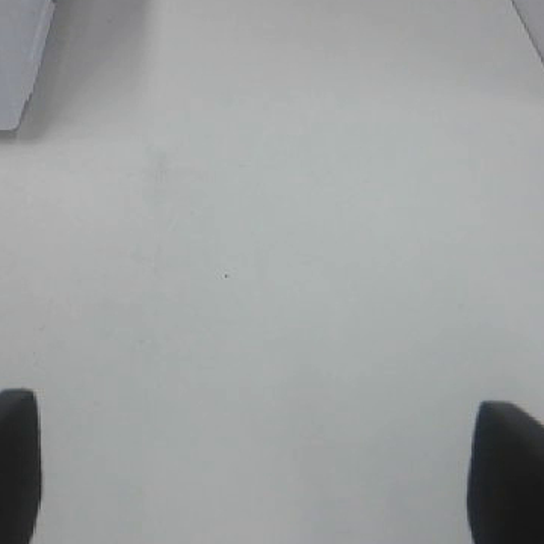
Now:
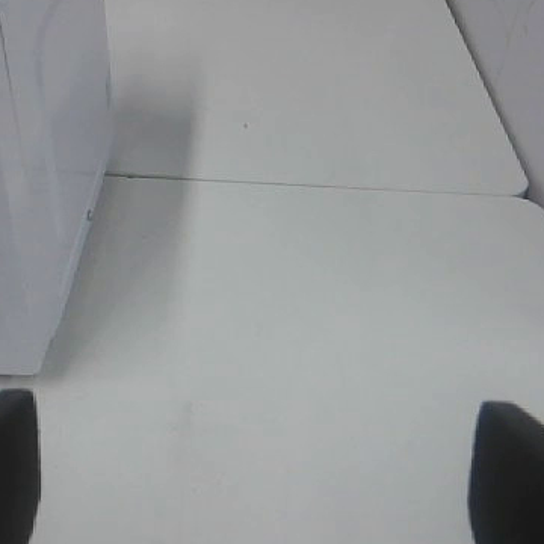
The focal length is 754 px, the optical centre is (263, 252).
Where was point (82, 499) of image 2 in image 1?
[67, 230]
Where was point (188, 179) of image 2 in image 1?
out of view
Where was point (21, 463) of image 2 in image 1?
on the gripper
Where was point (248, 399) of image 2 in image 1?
[218, 151]
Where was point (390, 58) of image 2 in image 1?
out of view
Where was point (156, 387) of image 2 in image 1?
[130, 144]
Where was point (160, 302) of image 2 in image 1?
[130, 76]
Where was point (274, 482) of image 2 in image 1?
[244, 214]
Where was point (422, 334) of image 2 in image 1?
[382, 95]
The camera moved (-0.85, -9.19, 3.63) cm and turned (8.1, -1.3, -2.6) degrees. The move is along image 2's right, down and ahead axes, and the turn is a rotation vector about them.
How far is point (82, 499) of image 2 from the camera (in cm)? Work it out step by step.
Match in image 1: (67, 230)
Lens distortion: small
With the camera's turn undone = (67, 230) rotated by (-8.1, 1.3, 2.6) degrees = (83, 328)
Disparity in y = 328 - 499 = -171 px
Pixels from centre = 328 - 252 = 76 px
Depth = (focal length * move down - pixels from centre * move ahead) / disparity = (754 * (-9.19) - 76 * 3.63) / (-171) = (-6929.26 - 275.88) / (-171) = -7205.14 / (-171) = 42.1 cm
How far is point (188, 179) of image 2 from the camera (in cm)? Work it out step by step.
Match in image 1: out of view, so can't triangulate
Depth by eye ≈ 66.8 cm
